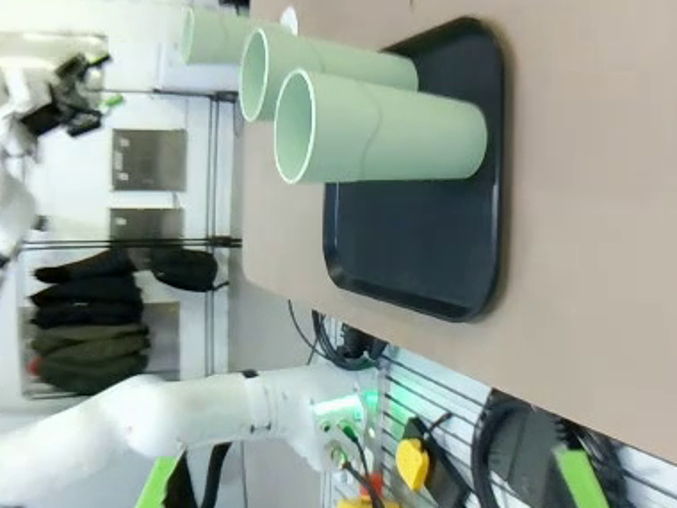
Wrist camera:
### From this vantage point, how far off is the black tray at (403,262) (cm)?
The depth of the black tray at (403,262) is 64.9 cm.

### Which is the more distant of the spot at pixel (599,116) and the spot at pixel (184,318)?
Between the spot at pixel (184,318) and the spot at pixel (599,116), the one that lies farther from the camera is the spot at pixel (184,318).

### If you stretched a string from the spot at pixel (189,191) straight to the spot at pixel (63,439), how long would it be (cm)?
A string stretched from the spot at pixel (189,191) to the spot at pixel (63,439) would measure 354.6 cm.

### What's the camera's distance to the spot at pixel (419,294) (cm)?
As far as I can tell, the spot at pixel (419,294) is 61.9 cm from the camera.

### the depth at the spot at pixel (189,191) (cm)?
In camera coordinates, the spot at pixel (189,191) has a depth of 433.9 cm.

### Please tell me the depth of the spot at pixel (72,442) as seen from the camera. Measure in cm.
The spot at pixel (72,442) appears at a camera distance of 91.3 cm.

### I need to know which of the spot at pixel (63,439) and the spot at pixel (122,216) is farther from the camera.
As for the spot at pixel (63,439) and the spot at pixel (122,216), the farther away is the spot at pixel (122,216).

